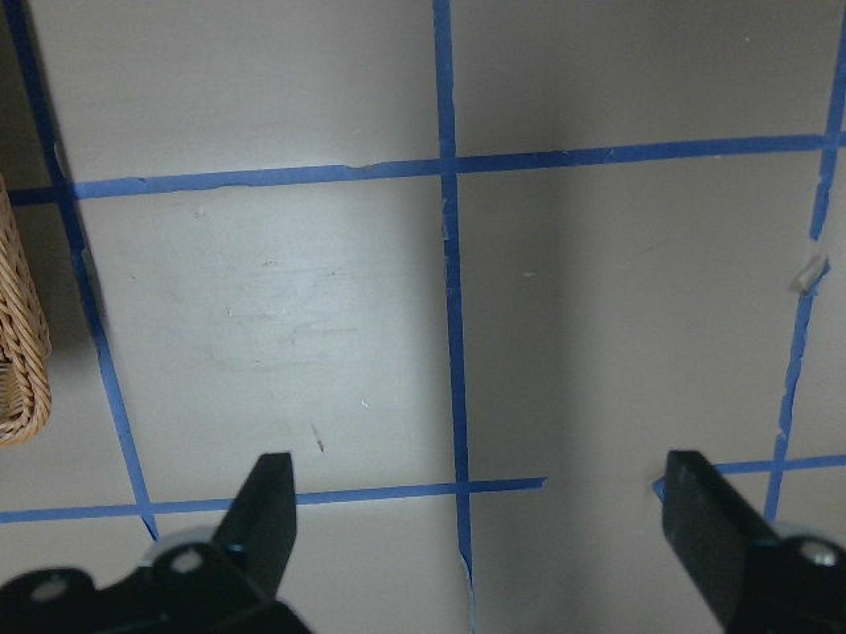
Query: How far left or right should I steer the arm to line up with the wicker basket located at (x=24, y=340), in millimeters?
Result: 241 mm left
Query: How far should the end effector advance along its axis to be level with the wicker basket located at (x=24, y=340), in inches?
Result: 6.9 in
